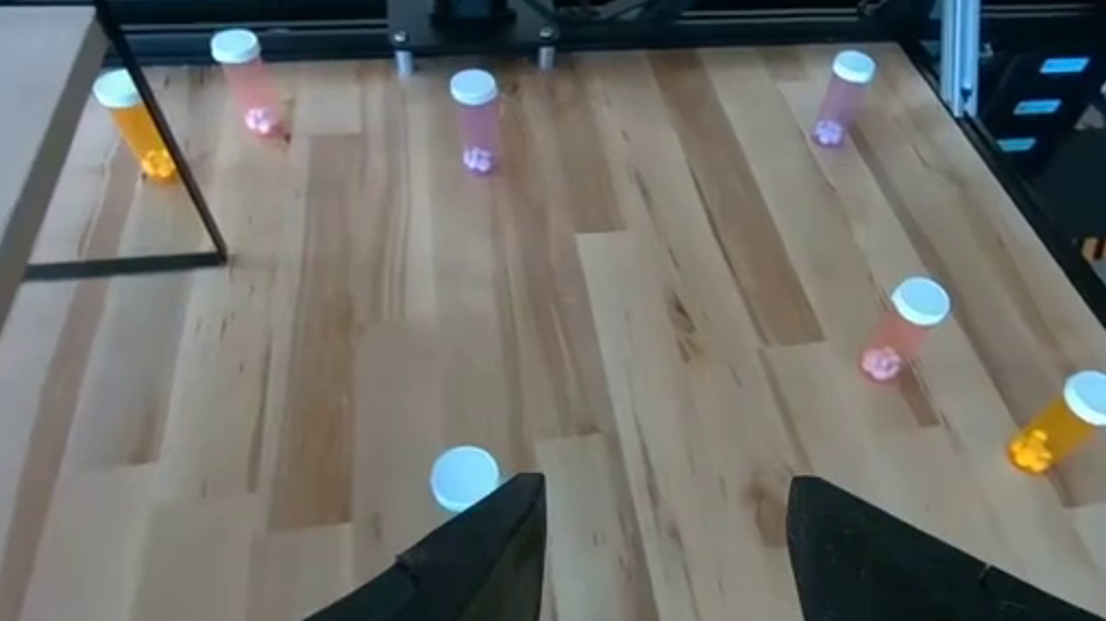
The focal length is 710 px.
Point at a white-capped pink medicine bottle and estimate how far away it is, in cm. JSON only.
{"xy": [473, 83], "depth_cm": 42.6}
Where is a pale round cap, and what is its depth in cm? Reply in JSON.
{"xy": [1094, 393], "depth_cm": 32.9}
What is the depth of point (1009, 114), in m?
0.685
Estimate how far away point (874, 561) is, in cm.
7.9
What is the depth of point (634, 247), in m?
0.443
